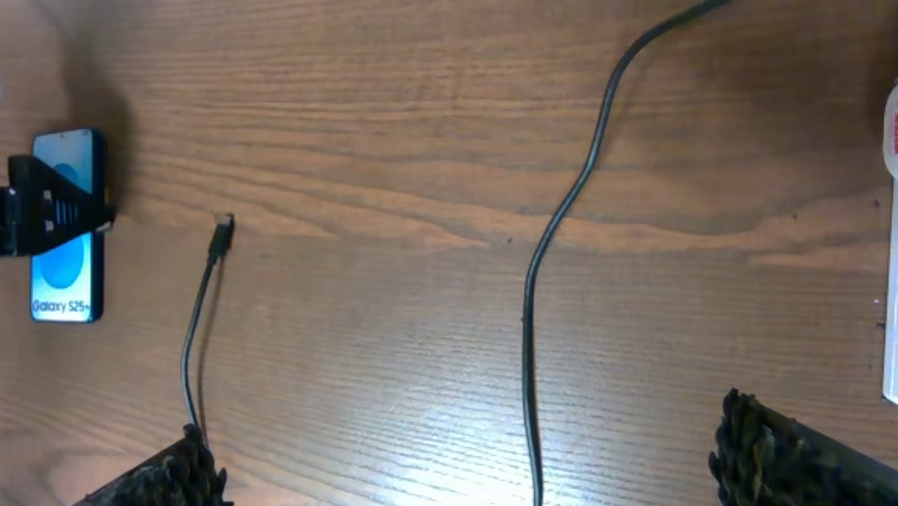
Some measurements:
> Tell me if the gripper is on the right or left side of the connector located at 221,243 as shown in the photo.
Right.
> With respect to the phone located at 69,267, what is the relative position of the connector located at 221,243 along the camera's left/right, up/down and forward/back axes?
0.142 m right, 0.016 m up and 0.042 m back.
